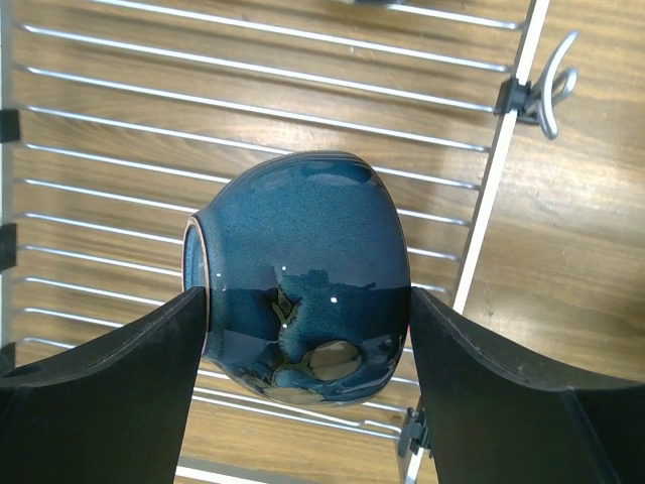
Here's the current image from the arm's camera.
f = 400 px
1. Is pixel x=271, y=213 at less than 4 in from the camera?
No
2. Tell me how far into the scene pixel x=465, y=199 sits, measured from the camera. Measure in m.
0.29 m
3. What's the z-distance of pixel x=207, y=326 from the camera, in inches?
6 in
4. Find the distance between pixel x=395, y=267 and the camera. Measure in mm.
142 mm
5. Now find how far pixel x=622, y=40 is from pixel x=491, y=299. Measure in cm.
20 cm
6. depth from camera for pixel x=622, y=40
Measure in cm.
27 cm
